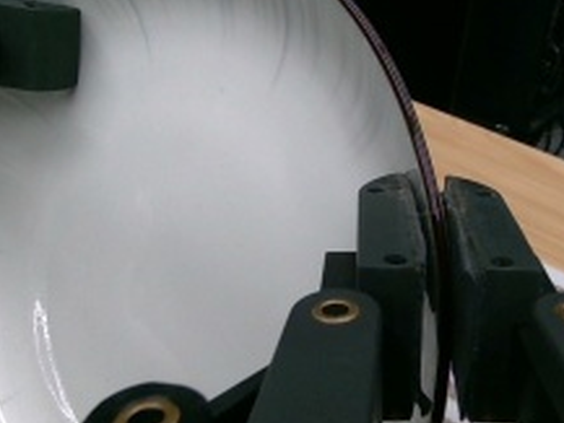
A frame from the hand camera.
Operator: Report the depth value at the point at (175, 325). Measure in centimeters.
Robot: 16.6 centimeters
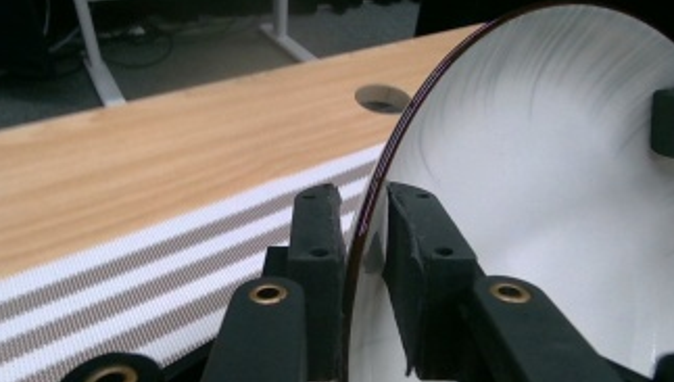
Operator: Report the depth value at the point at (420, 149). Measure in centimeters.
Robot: 11.4 centimeters
